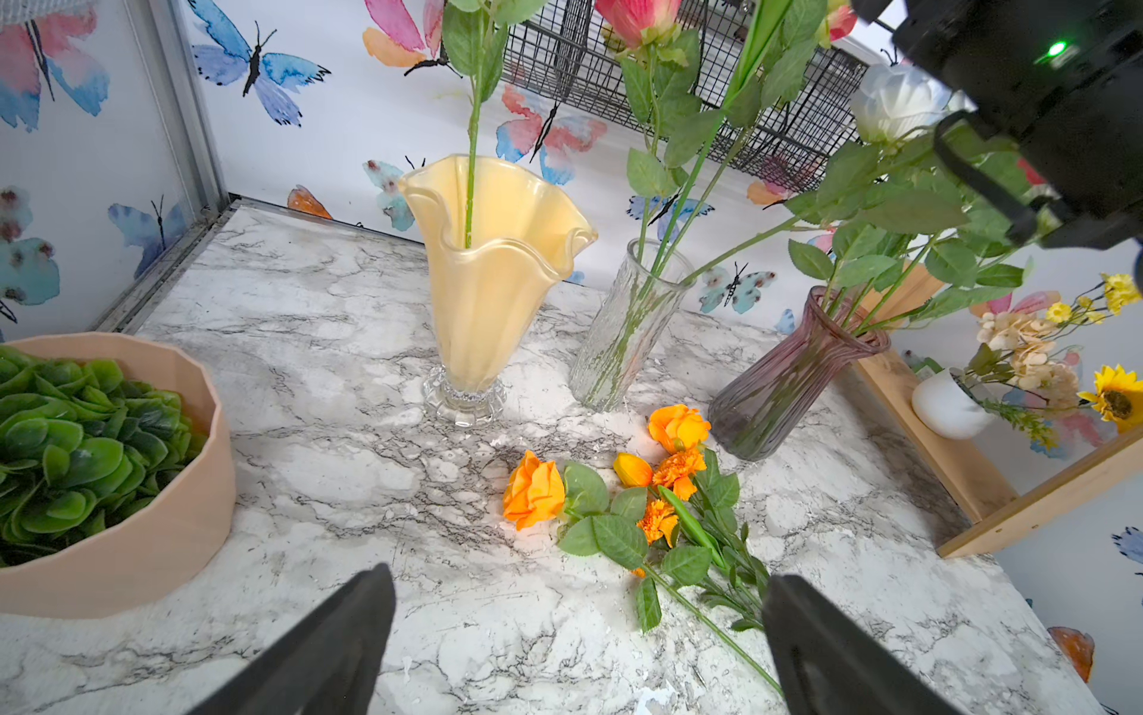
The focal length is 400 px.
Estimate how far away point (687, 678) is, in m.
0.350
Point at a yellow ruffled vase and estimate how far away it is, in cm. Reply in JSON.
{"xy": [490, 281], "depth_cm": 28.5}
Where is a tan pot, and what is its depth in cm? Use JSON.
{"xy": [125, 567], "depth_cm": 21.9}
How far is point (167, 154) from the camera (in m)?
0.456
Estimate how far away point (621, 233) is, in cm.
65.8
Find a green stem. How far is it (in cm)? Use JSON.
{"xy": [684, 602], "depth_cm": 37.4}
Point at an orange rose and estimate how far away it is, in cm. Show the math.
Position in the image: (533, 497)
Edges: (508, 483), (562, 509)
Apparent span = √((562 − 508)² + (509 − 483)²) = 60 px
Physical span ≈ 5.5 cm
Distance from the camera = focal length × physical span ÷ apparent span = 400 × 5.5 ÷ 60 = 36.7 cm
